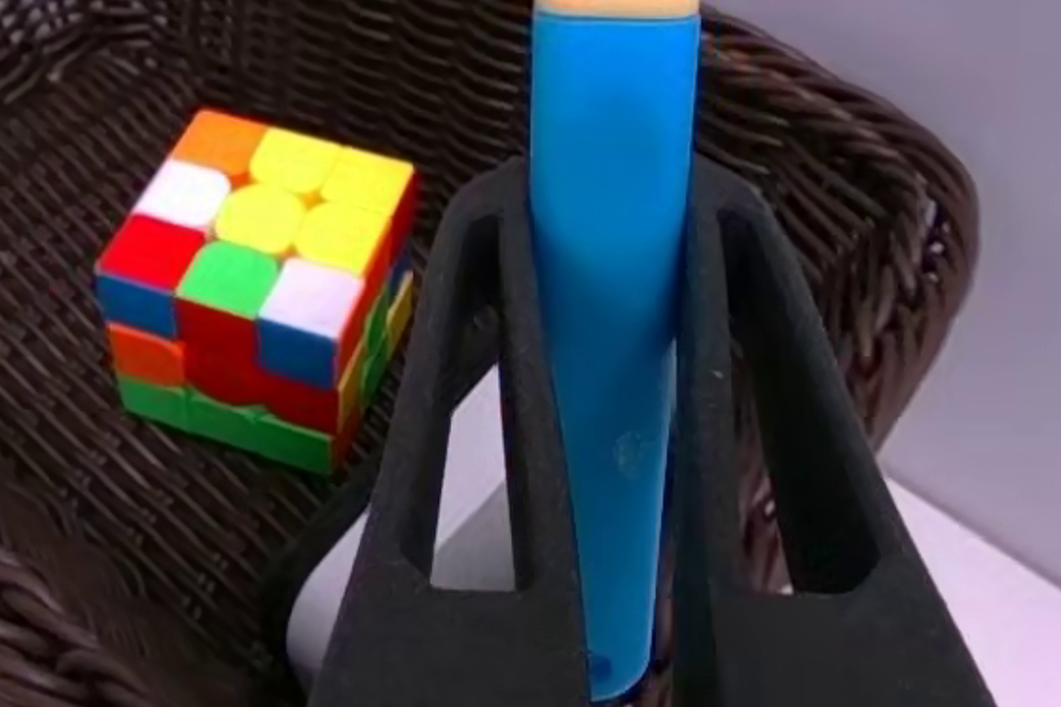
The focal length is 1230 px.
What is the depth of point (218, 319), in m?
0.27
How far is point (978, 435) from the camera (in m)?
0.31
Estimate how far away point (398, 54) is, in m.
0.34
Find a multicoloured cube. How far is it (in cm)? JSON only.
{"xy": [251, 271], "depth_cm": 26.7}
